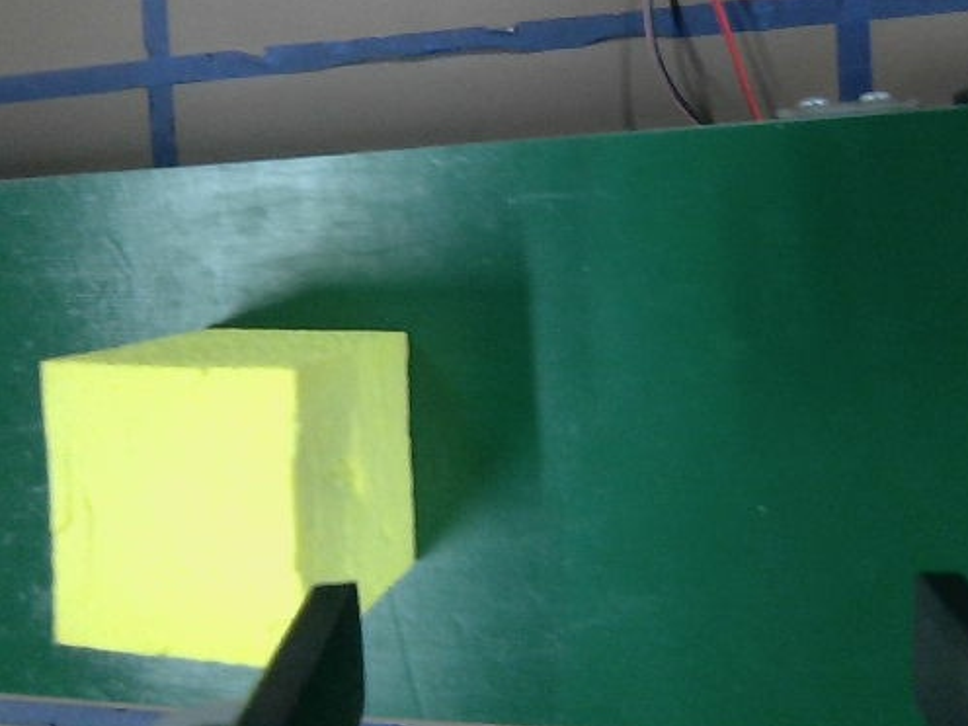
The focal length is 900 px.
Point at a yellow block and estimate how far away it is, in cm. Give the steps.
Location: (233, 465)
Opposite edges: (52, 504), (411, 490)
Size in pixels = √((411 − 52)² + (504 − 490)²) = 359 px
True size ≈ 8.1 cm
Depth = focal length × true size / size in pixels = 900 × 8.1 / 359 = 20.3 cm
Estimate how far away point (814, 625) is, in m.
0.220
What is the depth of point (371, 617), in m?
0.242
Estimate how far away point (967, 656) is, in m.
0.125
